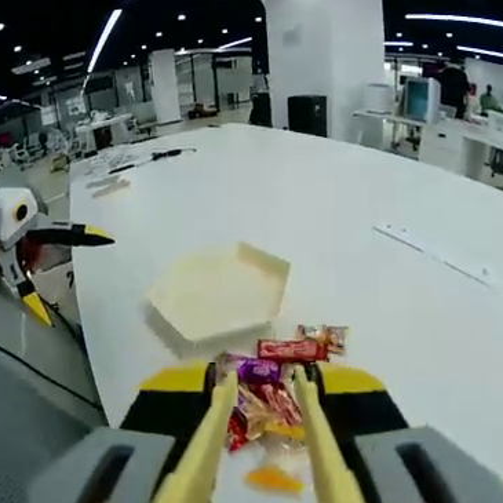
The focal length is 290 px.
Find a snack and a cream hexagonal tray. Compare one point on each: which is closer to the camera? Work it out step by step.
Snack: pixel (281, 350), depth ≈ 32.4 cm
Cream hexagonal tray: pixel (226, 291), depth ≈ 43.8 cm
Comparison: 32.4 < 43.8
Closer: snack
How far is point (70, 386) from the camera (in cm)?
26.9
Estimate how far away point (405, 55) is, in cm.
509.9
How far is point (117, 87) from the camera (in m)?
5.40
